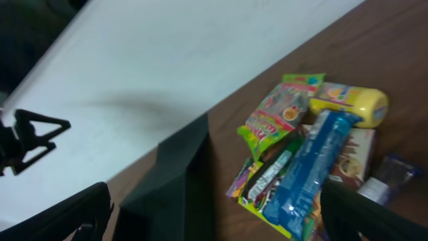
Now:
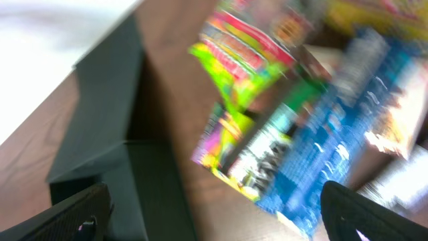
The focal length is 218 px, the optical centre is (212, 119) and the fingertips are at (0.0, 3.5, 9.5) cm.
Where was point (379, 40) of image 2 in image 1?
[330, 112]
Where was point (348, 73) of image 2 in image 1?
[314, 126]
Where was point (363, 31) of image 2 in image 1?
[324, 110]
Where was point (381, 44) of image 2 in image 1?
[331, 114]
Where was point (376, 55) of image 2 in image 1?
[327, 117]
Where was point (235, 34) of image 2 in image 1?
[263, 118]
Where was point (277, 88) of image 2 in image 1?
[283, 143]
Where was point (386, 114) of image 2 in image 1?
[348, 156]
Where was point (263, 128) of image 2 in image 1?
[273, 164]
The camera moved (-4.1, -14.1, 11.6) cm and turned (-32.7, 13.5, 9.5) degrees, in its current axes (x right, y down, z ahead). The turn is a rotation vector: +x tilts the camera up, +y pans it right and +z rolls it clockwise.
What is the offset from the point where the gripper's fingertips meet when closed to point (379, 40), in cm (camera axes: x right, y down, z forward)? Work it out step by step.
In image 1: (330, 112)
Lens distortion: small
With the camera's turn undone = (330, 112) rotated by (32.7, -13.5, -9.5) degrees = (273, -42)
Disparity in x = 273 - 379 = -106 px
Pixels from centre = 273 - 212 = 61 px
Depth = (focal length × move right - pixels from centre × move ahead) / disparity = (218 × (-4.1) - 61 × 11.6) / (-106) = (-893.8 - 707.6) / (-106) = -1601.4 / (-106) = 15.1 cm
Right of the camera ≈ 11.8 cm
Down from the camera ≈ -5.6 cm
From the fingertips = (right, down, depth) - fingertips = (11.8, -5.6, 15.1) - (0.0, 3.5, 9.5) = (11.8, -9.1, 5.6) cm
Is that point where the fingertips would close? no
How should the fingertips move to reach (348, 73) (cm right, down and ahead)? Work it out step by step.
In image 1: (314, 126)
Lens distortion: small
With the camera's turn undone = (314, 126) rotated by (32.7, -13.5, -9.5) degrees = (256, -22)
Disparity in y = -22 - 73 = -95 px
Pixels from centre = -22 - 119 = -141 px
Depth = (focal length × move down - pixels from centre × move ahead) / disparity = (218 × (-14.1) - (-141) × 11.6) / (-95) = (-3073.8 - (-1635.6)) / (-95) = -1438.2 / (-95) = 15.1 cm
Right of the camera = (x - centre x) × depth / focal length = (348 - 212) × 15.1 / 218 = 9.4 cm
Down from the camera = (y - centre y) × depth / focal length = (73 - 119) × 15.1 / 218 = -3.2 cm
From the fingertips = (right, down, depth) - fingertips = (9.4, -3.2, 15.1) - (0.0, 3.5, 9.5) = (9.4, -6.7, 5.6) cm
Is that point where the fingertips would close? no
